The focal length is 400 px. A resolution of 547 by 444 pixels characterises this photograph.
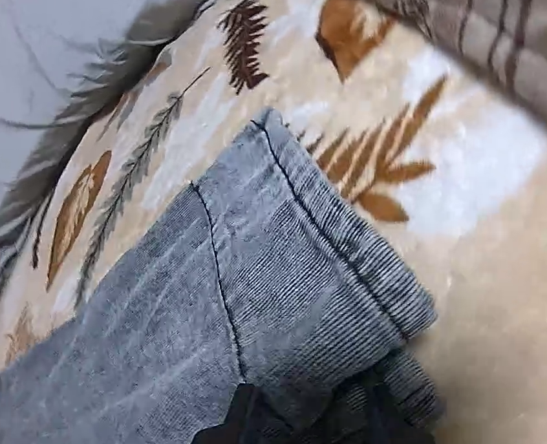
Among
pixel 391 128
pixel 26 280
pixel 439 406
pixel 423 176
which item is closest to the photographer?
pixel 439 406

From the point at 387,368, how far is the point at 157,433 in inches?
4.42

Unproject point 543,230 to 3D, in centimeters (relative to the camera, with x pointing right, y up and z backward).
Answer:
(9.6, 0.1, -12.0)

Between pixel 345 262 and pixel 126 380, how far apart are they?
13.8 centimetres

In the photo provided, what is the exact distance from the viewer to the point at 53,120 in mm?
486

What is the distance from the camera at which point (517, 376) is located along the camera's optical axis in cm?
10.8

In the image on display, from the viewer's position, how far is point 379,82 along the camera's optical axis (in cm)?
20.9

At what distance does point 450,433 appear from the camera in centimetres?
11.2

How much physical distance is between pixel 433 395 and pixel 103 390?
184mm

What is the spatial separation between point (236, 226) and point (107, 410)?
12.8cm

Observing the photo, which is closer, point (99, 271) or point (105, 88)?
point (99, 271)

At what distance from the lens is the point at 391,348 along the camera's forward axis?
0.408 feet

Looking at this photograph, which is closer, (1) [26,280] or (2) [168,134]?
(2) [168,134]

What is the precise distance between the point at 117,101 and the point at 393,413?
0.562 meters

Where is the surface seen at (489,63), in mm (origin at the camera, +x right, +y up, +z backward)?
(93, 75, -149)

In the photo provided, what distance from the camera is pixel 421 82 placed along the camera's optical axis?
18.8 centimetres

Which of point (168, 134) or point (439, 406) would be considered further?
point (168, 134)

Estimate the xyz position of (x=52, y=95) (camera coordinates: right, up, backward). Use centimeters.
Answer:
(-30.9, 18.9, -47.7)

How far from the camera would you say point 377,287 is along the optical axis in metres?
0.130

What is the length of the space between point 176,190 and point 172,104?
13.9 cm

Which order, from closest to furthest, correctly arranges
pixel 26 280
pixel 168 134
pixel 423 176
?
pixel 423 176 < pixel 168 134 < pixel 26 280

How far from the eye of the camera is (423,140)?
0.168 meters

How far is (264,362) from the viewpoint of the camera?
141 millimetres
